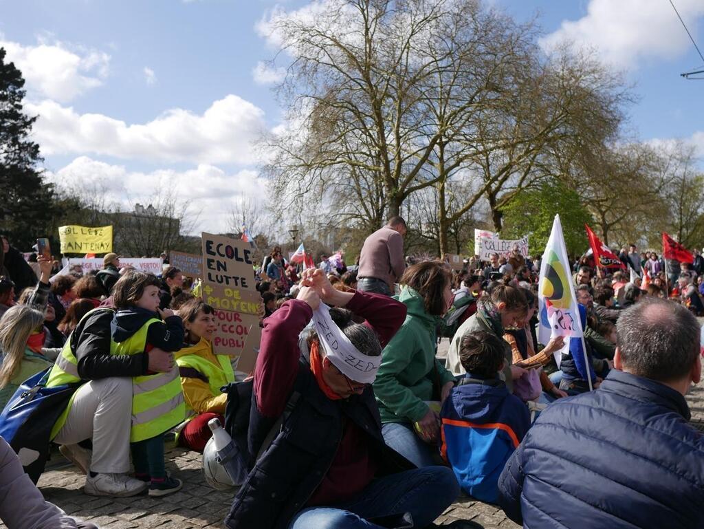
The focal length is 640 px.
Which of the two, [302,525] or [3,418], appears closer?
[302,525]

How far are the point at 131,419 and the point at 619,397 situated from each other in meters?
3.44

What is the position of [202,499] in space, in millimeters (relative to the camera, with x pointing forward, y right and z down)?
(4348, -1010, 1584)

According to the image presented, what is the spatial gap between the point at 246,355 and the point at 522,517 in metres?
3.57

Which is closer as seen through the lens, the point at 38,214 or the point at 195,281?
the point at 195,281

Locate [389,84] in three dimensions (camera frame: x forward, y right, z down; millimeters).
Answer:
(26094, 1519, -7305)

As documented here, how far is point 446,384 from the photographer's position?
4621mm

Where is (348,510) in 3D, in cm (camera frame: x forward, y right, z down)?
(296, -2, 113)

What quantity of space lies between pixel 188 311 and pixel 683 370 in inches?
174

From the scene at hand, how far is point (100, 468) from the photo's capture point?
4.41m

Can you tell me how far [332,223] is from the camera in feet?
96.0

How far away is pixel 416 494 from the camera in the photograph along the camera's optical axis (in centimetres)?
306

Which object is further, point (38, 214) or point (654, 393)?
point (38, 214)

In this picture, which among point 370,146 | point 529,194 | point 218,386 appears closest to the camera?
point 218,386

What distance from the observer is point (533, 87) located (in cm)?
2470

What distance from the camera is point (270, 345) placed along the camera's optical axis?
8.94 feet

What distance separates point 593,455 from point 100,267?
13.4m

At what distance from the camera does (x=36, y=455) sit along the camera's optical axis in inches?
162

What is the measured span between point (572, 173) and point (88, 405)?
30277mm

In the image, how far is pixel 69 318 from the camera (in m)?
6.26

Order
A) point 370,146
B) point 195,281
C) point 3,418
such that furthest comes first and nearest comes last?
point 370,146
point 195,281
point 3,418

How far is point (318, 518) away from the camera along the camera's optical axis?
8.84 feet

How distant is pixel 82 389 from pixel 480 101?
76.3ft
